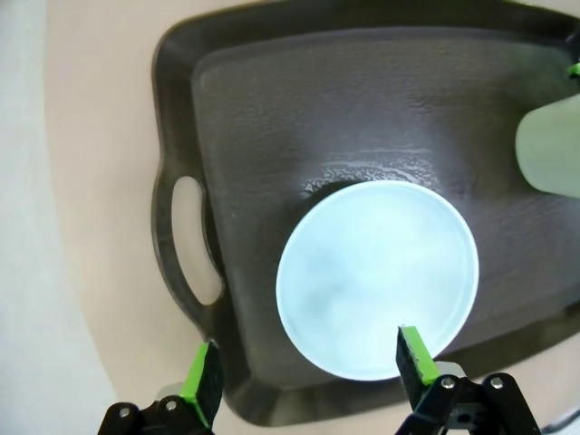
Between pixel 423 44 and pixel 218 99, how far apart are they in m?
0.16

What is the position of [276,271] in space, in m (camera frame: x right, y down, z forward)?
(-0.005, 0.031, 0.217)

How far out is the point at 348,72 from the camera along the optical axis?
0.20 m

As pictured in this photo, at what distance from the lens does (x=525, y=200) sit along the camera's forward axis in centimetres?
23.1

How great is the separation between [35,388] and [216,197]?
9.78 inches

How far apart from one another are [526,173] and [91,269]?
1.123ft

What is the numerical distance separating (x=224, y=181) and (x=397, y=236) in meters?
0.12

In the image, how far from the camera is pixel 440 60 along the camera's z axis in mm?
208

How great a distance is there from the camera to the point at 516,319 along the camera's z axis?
0.803 ft

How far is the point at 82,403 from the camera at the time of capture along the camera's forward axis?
217mm

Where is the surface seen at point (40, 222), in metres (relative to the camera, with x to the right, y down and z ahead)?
(-0.178, -0.001, 0.194)

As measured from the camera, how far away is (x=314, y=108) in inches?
8.06

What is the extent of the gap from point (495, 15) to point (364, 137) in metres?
0.16

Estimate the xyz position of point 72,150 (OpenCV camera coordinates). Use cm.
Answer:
(-14.6, -5.1, 19.0)

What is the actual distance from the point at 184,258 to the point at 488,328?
0.26 meters

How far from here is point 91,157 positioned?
19.3cm

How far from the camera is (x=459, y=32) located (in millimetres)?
201

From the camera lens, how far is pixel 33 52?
0.18 m
